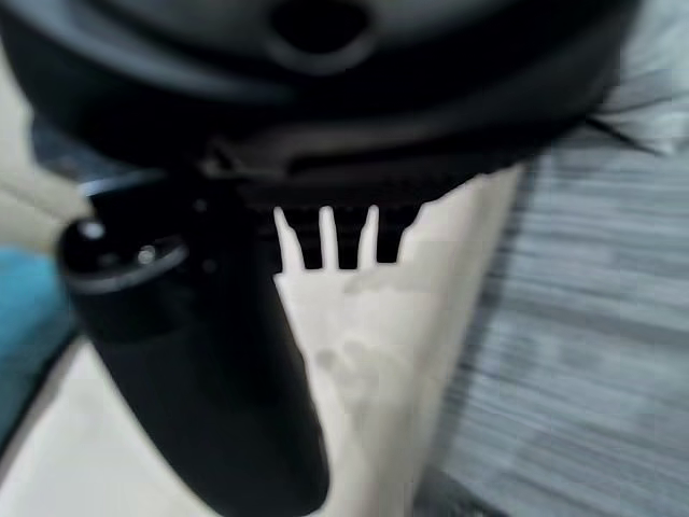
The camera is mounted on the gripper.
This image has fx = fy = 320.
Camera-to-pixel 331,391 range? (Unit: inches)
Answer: 10.5 inches
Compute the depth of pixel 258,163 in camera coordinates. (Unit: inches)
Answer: 2.4 inches
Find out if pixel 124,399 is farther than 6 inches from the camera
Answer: no
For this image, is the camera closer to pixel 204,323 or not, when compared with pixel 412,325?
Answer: yes
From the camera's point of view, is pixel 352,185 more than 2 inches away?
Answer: yes
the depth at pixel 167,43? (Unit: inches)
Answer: 1.7 inches
